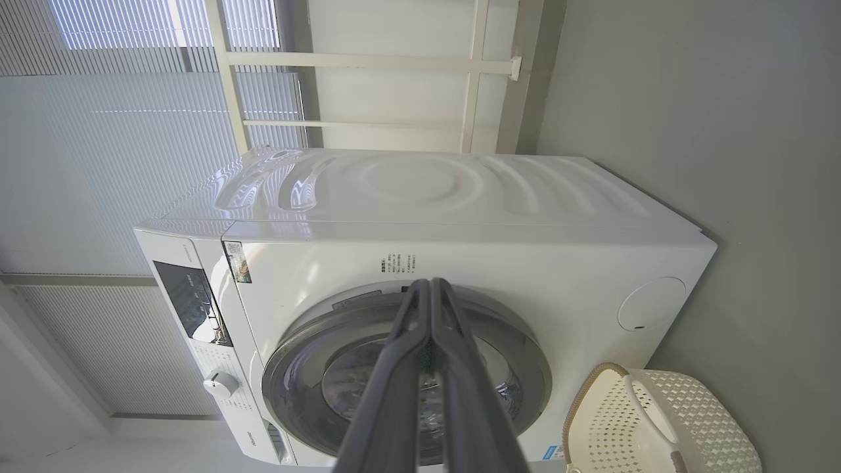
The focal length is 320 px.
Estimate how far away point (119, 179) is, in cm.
117.9
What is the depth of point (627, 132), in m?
0.62
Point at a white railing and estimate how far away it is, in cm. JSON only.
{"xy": [471, 64], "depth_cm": 97.1}
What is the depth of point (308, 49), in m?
0.99
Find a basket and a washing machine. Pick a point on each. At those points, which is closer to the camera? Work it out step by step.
Basket: at (632, 442), depth ≈ 56.9 cm
Washing machine: at (290, 248), depth ≈ 39.6 cm
Comparison: 39.6 < 56.9
Answer: washing machine
